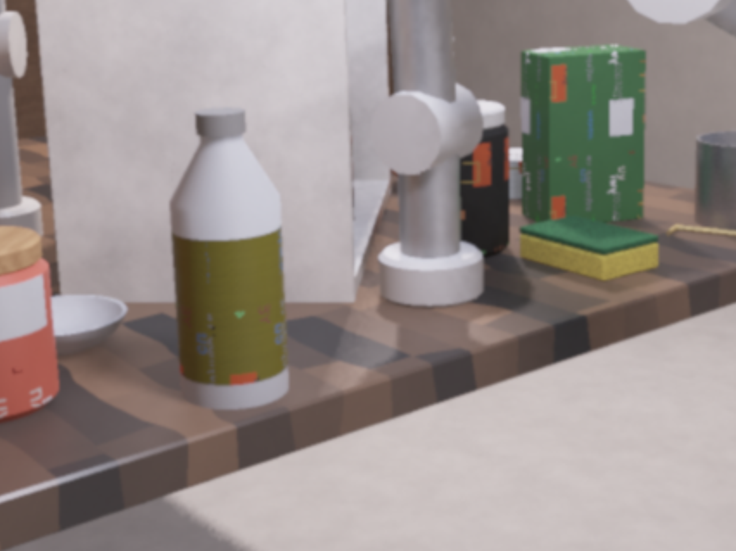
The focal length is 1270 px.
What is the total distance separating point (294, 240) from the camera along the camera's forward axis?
955mm

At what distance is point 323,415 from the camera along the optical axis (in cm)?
78.1

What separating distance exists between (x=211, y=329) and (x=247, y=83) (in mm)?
246

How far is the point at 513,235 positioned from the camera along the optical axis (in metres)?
1.146

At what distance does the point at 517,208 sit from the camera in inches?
49.28

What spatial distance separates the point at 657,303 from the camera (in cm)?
96.7

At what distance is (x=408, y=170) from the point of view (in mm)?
922

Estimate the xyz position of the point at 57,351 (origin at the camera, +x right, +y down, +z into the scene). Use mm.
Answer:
(-208, 51, 849)

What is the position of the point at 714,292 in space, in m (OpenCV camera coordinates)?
(0.273, 0.013, 1.010)

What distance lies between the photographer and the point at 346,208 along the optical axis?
945 mm

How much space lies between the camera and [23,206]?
116.5 cm

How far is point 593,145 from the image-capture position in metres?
1.159

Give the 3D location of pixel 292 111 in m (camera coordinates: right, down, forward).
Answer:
(-0.055, -0.121, 0.928)
